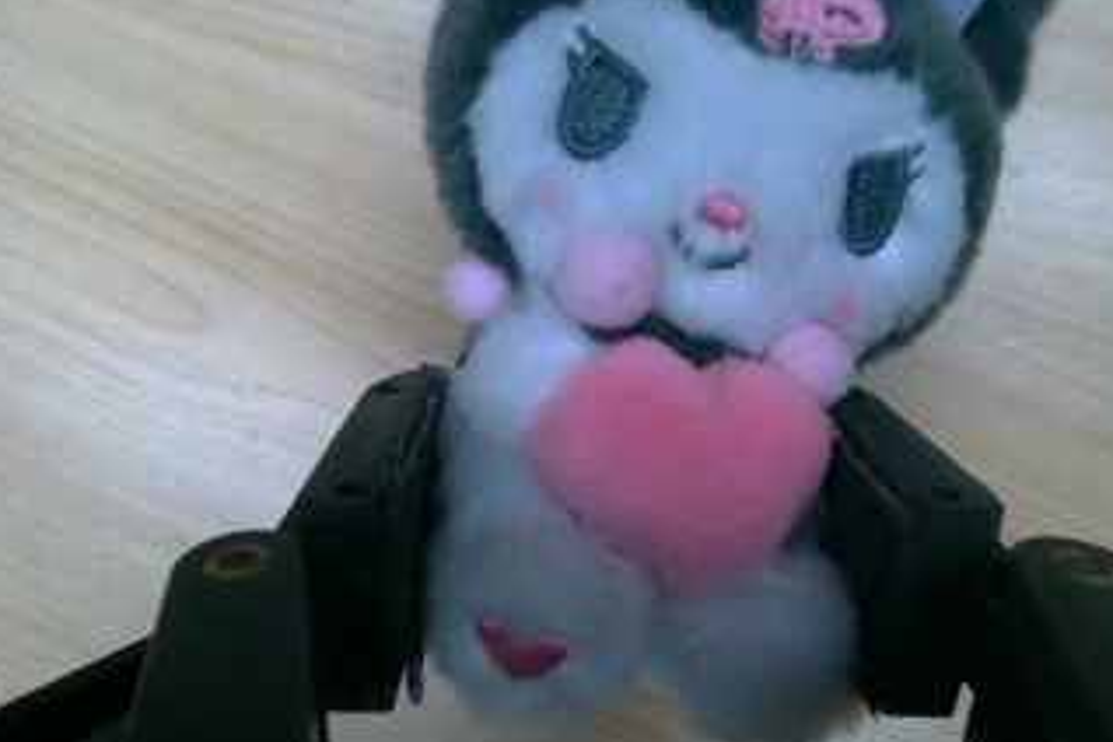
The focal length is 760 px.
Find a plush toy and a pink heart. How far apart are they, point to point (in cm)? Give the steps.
Plush toy: pixel (715, 145), depth ≈ 7.3 cm
Pink heart: pixel (680, 453), depth ≈ 7.3 cm
Difference in the image plane ≈ 3.0 cm
Depth difference = 7.3 - 7.3 = 0.0 cm
Total distance = sqrt(difference in the image plane^2 + depth difference^2) = sqrt(3.0^2 + 0.0^2) = 3.0 cm
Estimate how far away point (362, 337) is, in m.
0.14
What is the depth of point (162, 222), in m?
0.14
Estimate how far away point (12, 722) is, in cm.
6.1
